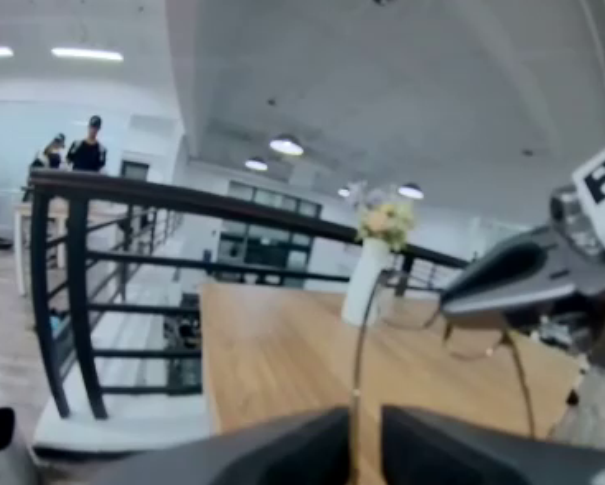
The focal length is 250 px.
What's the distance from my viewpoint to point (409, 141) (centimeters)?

approximately 482.6 cm

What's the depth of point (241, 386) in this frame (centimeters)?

approximately 31.5 cm

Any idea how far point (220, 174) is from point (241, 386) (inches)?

approximately 268.0 in

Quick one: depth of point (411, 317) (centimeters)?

approximately 79.3 cm

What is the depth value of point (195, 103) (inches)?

approximately 121.2 in

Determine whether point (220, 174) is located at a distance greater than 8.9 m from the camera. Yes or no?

no

